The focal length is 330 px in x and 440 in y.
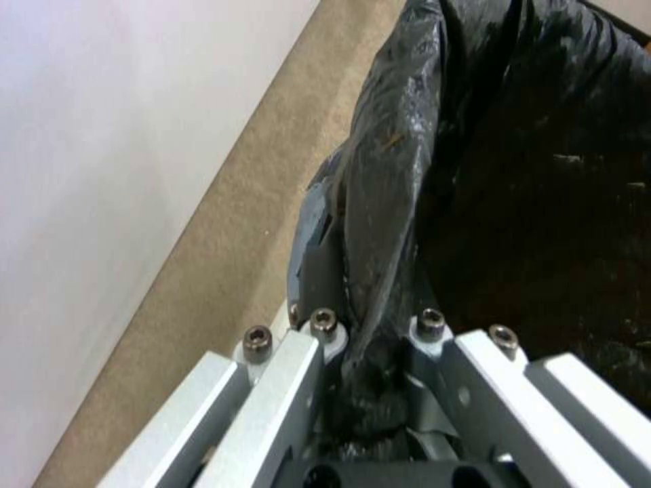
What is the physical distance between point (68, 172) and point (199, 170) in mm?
251

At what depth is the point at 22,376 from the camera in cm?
31.6

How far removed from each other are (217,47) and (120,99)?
18.3cm

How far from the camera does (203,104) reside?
48.3cm

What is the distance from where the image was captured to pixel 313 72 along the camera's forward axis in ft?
2.642

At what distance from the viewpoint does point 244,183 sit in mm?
629

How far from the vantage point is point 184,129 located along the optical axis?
17.94 inches

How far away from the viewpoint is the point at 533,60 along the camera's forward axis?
15.0 centimetres

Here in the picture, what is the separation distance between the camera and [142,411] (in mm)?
446

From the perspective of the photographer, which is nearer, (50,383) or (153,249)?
(50,383)

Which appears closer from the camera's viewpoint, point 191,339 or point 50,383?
point 50,383

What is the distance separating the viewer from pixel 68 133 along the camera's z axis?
0.279 metres

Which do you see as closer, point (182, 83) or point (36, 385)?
point (36, 385)

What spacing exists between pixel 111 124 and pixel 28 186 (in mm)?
86

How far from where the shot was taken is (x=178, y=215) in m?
0.514

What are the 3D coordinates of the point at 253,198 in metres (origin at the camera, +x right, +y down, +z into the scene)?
(-0.132, -0.062, 0.622)

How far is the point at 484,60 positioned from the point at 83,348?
0.457m

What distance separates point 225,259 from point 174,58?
25.2 centimetres

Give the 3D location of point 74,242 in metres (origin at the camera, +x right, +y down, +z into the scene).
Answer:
(-0.246, -0.001, 0.325)

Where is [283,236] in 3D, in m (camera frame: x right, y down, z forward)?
(-0.075, -0.009, 0.606)

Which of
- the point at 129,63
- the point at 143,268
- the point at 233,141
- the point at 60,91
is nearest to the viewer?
the point at 60,91

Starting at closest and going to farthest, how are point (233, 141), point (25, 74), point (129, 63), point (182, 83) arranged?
point (25, 74), point (129, 63), point (182, 83), point (233, 141)

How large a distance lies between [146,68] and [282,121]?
1.273 ft
